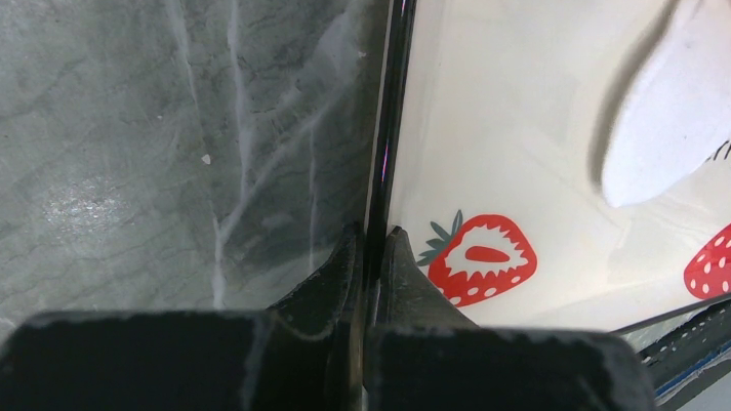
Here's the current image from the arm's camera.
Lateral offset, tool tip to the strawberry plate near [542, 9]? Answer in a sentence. Measured left/right from the fingertips, the strawberry plate sits 53 mm to the right.
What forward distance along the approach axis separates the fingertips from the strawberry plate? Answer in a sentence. The axial distance from the jaws to the strawberry plate is 55 mm.
